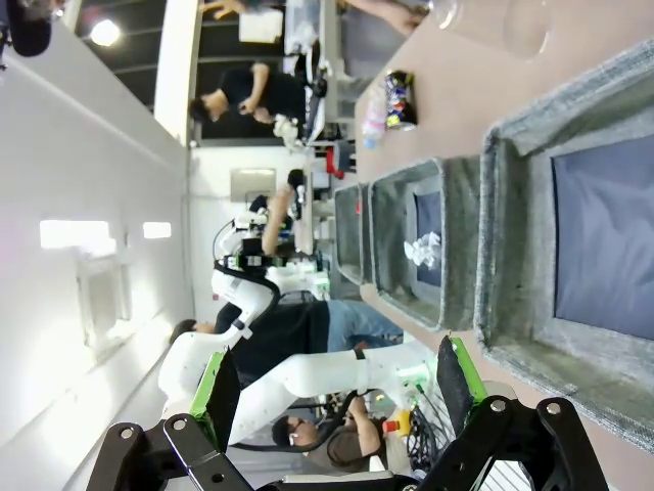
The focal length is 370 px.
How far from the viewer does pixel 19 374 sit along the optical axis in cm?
151.6

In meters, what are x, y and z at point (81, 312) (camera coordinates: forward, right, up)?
(2.387, -1.848, -0.431)

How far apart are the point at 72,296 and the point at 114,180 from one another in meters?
1.330

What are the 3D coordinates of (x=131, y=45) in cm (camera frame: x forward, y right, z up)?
(452.6, -296.6, 320.3)

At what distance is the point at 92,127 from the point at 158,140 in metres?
1.784

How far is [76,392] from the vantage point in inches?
81.57

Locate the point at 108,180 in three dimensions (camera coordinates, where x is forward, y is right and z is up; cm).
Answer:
(298.8, -198.8, 68.7)

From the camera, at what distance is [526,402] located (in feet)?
1.183

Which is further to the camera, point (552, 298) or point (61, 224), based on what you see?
point (61, 224)

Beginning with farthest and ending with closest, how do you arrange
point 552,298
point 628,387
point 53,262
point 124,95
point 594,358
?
1. point 124,95
2. point 53,262
3. point 552,298
4. point 594,358
5. point 628,387

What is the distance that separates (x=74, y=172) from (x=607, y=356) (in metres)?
3.122

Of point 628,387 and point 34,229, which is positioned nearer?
point 628,387

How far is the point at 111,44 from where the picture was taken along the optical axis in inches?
173.61

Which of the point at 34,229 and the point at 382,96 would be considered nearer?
the point at 382,96

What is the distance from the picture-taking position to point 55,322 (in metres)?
2.014

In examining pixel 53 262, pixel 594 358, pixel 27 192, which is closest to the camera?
pixel 594 358

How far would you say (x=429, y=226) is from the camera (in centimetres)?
61.6

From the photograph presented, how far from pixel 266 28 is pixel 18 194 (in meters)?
4.710

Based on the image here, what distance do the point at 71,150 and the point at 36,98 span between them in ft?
1.983

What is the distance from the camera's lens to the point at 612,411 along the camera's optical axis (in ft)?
0.559

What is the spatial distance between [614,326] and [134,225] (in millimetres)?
4061

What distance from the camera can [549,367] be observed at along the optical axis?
10.43 inches

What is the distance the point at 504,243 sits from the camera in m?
0.343
